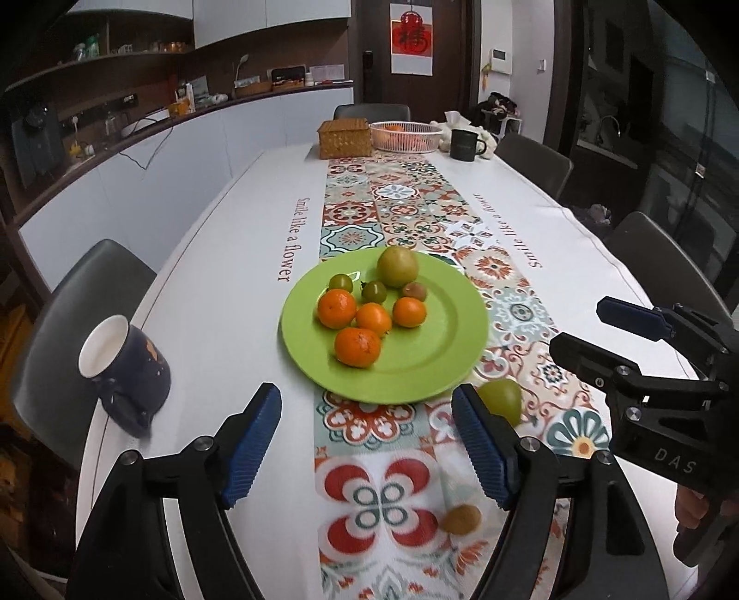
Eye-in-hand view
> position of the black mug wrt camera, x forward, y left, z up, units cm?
71.8, -30.0, 51.6
